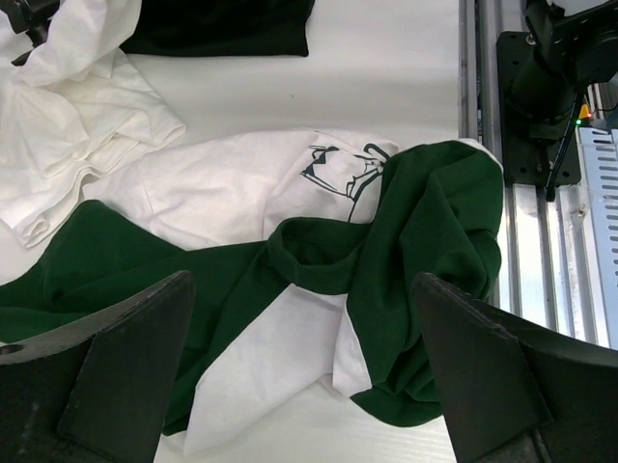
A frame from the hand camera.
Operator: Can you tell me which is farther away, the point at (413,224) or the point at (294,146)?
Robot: the point at (294,146)
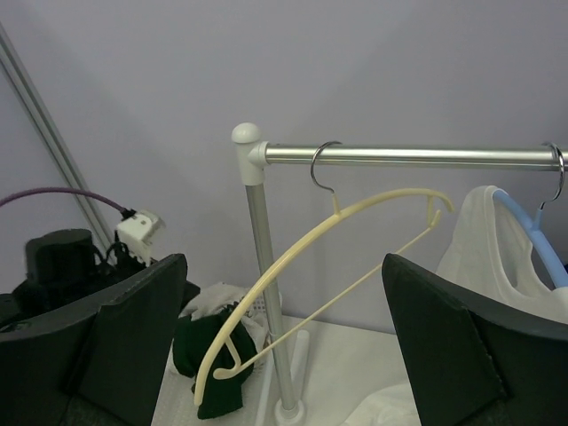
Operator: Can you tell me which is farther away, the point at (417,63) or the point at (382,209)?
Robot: the point at (382,209)
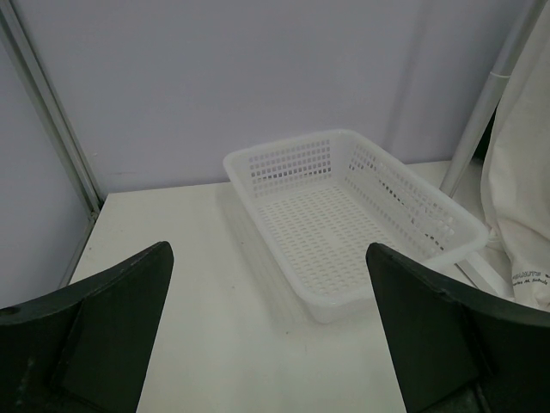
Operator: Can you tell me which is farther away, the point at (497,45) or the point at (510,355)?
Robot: the point at (497,45)
